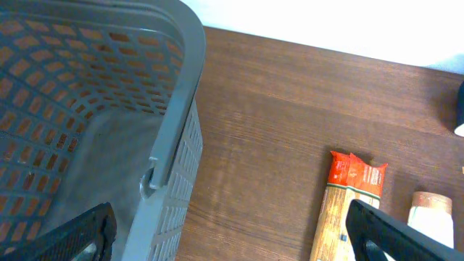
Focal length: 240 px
Q1. If the gripper were to line up with the grey basket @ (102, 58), would it shift left or right?
A: right
B: left
A1. B

Q2. how much further forward from the gripper tips to the grey basket
A: 176mm
B: 123mm
C: 86mm
D: 252mm
A2. D

Q3. Along the hand's up/down axis, how far is the grey basket from the gripper's pointing line?
A: down 22mm
B: up 22mm
A3. B

